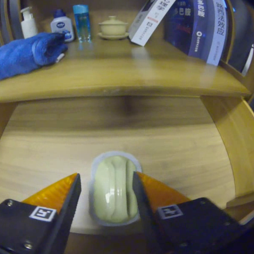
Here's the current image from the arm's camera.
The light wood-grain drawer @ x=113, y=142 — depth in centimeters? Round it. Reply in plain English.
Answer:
It's 24 cm away.
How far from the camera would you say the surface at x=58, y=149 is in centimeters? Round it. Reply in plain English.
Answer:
Roughly 22 cm from the viewpoint.
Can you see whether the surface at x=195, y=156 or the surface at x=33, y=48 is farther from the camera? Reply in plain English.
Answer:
The surface at x=195, y=156 is more distant.
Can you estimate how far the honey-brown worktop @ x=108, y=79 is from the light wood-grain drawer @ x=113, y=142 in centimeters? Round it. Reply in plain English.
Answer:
approx 13 cm
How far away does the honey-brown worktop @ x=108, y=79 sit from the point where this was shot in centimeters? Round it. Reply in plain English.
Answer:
Looks like 16 cm.
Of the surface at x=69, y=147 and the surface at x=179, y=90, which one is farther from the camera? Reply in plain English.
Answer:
I think the surface at x=69, y=147.
